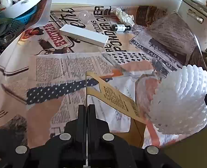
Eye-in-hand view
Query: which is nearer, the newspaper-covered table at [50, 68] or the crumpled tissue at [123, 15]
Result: The newspaper-covered table, I think.
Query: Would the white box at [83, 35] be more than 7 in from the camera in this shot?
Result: yep
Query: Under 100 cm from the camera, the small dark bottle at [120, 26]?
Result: yep
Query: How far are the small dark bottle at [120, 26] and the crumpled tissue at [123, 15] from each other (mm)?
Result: Roughly 82 mm in a straight line.
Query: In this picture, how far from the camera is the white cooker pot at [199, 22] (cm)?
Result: The white cooker pot at [199, 22] sits about 41.2 cm away.
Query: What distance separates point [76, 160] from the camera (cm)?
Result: Maybe 6.7 cm.
